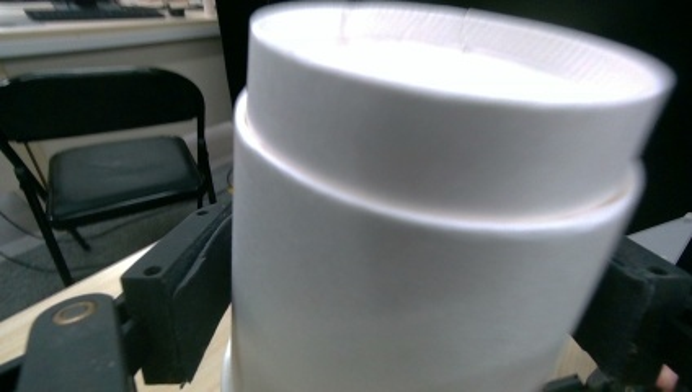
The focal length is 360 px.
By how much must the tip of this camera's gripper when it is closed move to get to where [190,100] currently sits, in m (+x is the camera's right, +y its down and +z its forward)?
(-0.419, -0.259, 0.812)

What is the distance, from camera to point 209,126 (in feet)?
5.82

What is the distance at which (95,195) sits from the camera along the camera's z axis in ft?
3.08

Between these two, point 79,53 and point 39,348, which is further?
point 79,53

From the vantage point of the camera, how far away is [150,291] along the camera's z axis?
2.51 inches

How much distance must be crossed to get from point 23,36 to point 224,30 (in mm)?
584

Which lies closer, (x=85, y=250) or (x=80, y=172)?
(x=80, y=172)

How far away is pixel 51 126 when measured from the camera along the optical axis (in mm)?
796

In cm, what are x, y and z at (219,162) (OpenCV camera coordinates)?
(-68.1, -18.2, 190.3)

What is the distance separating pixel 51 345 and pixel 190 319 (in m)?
0.02

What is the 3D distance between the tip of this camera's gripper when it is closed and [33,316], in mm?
458

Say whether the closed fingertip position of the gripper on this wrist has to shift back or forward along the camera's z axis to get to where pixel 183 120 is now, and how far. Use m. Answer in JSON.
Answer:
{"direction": "forward", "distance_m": 0.854}

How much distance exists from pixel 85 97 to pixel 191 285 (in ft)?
3.01

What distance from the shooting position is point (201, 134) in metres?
1.07

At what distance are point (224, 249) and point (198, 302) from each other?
14mm

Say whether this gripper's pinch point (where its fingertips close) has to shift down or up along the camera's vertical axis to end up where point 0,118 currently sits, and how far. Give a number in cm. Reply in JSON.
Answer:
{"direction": "up", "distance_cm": 16.9}

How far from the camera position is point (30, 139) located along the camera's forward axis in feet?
2.62

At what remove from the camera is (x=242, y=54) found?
1.27 meters

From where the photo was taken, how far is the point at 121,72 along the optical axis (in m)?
0.76

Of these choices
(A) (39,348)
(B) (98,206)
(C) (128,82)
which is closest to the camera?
(A) (39,348)

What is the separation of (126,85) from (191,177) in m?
0.33

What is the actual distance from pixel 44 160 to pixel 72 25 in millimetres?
471

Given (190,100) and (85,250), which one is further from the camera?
(85,250)

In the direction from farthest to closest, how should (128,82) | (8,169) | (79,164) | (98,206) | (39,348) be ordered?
1. (8,169)
2. (79,164)
3. (98,206)
4. (128,82)
5. (39,348)

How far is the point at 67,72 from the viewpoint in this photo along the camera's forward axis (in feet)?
2.35

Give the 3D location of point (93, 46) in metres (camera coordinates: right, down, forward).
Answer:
(-0.874, -0.519, 1.217)

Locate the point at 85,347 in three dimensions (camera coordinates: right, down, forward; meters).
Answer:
(-0.041, 0.023, 0.055)
